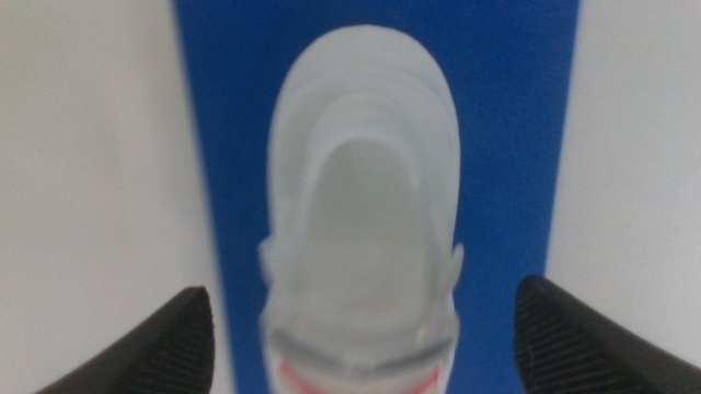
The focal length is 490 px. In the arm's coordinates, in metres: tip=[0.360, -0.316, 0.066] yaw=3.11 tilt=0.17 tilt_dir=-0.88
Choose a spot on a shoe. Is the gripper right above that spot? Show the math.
Shoe: at (362, 197)
Spot straight below the gripper: (382, 244)
Error right in the image ≈ -0.006 m
Error up in the image ≈ 0.017 m
Image right, in the arm's axes = (cos(yaw), sin(yaw)) = (cos(3.11), sin(3.11)) = (-1.000, 0.032)
Image up, in the arm's axes = (-sin(yaw), cos(yaw)) = (-0.032, -1.000)
Move = error right * image right + error up * image up = -0.006 * (-1.000, 0.032) + 0.017 * (-0.032, -1.000) = (0.005, -0.017) m
Target = tip + move = (0.360, -0.316) + (0.005, -0.017) = (0.365, -0.333) m
Length of the move = sqrt(0.005^2 + (-0.017)^2) = 0.018 m
Lined up (within 0.02 m)? 0.018 < 0.02, so yes
